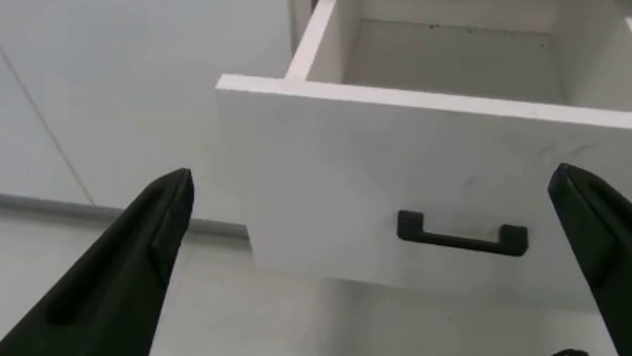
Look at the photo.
From the lens, the spot at pixel (509, 230) is about 36.2cm away.
The z-distance from the camera to the spot at pixel (553, 102) is 58.0cm.
The image puts the spot at pixel (240, 118) at a depth of 34.6cm.
The camera is separated from the spot at pixel (341, 191) by 37.8cm.
In the real scene, the spot at pixel (425, 348) and the spot at pixel (240, 118) are separated by 55.1cm, point to point.
The spot at pixel (425, 348) appears at a camera distance of 73.2cm.
The camera is separated from the spot at pixel (112, 102) by 65.8cm.
